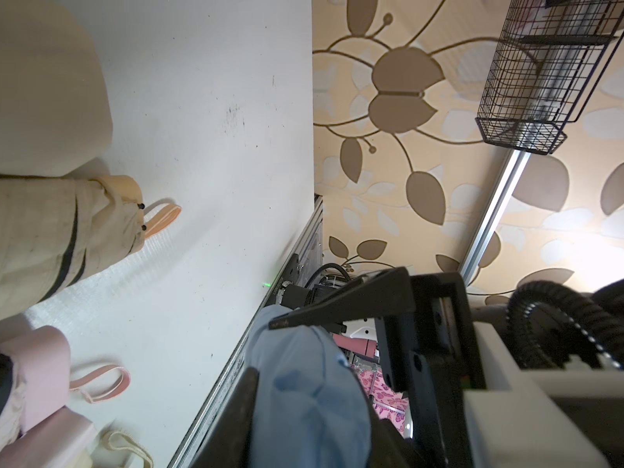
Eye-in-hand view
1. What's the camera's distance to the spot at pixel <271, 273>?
48.7 cm
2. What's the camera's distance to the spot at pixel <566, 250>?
60.8 cm
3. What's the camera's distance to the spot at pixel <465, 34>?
46.3 cm
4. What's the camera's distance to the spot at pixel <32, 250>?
11.2 cm
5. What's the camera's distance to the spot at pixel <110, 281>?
19.2 cm
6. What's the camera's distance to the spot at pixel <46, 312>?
15.5 cm
